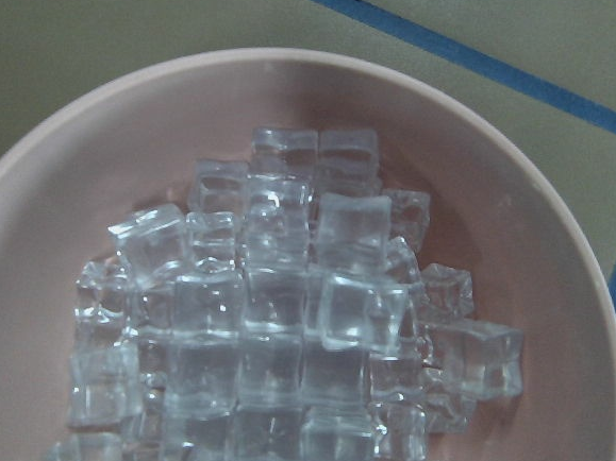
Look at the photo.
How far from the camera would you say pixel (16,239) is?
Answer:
Maybe 15.2 centimeters.
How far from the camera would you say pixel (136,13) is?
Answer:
Maybe 23.2 centimeters.
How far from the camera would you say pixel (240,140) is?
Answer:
Maybe 17.9 centimeters.
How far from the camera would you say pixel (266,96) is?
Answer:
Maybe 15.5 centimeters.
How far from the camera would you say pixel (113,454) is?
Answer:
Maybe 17.7 centimeters.
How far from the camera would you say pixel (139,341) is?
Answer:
Maybe 18.0 centimeters.
